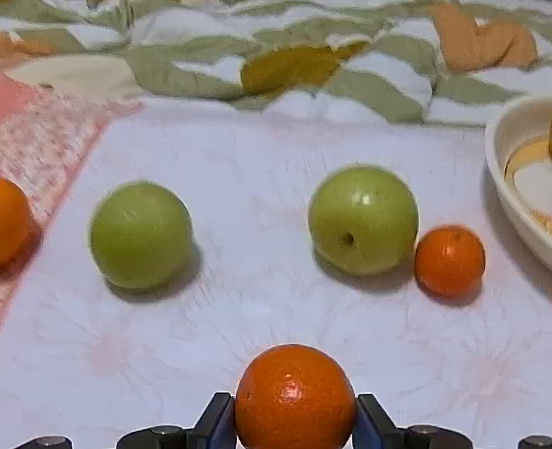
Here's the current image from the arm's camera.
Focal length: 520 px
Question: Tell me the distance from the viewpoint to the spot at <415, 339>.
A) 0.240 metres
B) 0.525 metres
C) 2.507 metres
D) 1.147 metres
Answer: A) 0.240 metres

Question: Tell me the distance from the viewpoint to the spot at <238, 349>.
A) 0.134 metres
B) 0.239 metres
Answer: B) 0.239 metres

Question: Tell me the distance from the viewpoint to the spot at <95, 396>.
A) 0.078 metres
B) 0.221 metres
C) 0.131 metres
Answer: B) 0.221 metres

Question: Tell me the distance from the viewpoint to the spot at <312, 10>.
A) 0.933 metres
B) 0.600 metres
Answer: A) 0.933 metres

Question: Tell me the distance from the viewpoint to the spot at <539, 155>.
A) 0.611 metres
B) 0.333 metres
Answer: B) 0.333 metres

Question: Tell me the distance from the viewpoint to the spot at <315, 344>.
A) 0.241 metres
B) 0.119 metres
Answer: A) 0.241 metres

